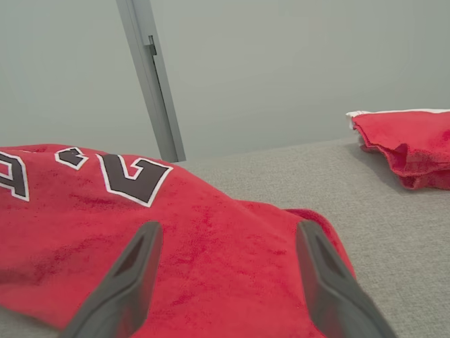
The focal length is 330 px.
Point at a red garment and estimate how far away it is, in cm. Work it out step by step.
Pixel: (17, 218)
Edges: (52, 324), (109, 155)
Span in the image = √((109 − 52)² + (324 − 155)²) = 178 px
Real span ≈ 11.4 cm
Depth = focal length × real span / span in the image = 330 × 11.4 / 178 = 21.1 cm
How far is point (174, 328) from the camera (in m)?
0.19
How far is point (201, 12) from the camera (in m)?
0.61
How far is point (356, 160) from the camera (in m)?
0.36
